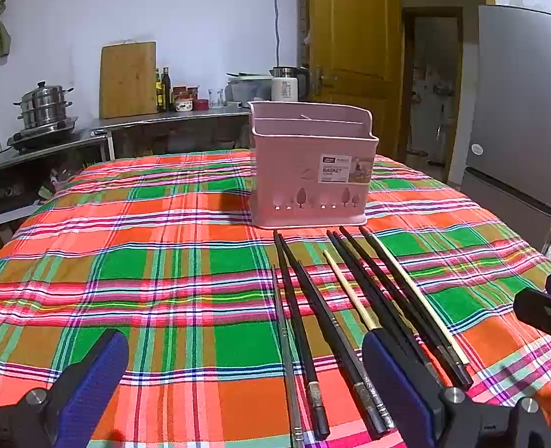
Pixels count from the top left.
Q1. Which of point [99, 317] and point [13, 194] is the camera farther from?
A1. It would be point [13, 194].

Q2. Work out how far point [242, 368] is from the camera's viewpoint. A rough figure will do.
A2. Close to 18 cm.

Q3. How far back from the lens is point [145, 103]? A rough figure will do.
A3. Point [145, 103] sits about 149 cm away.

Q4. Along the viewing direction, how far away is point [212, 281]? A rough figure will do.
A4. That's 26 cm.

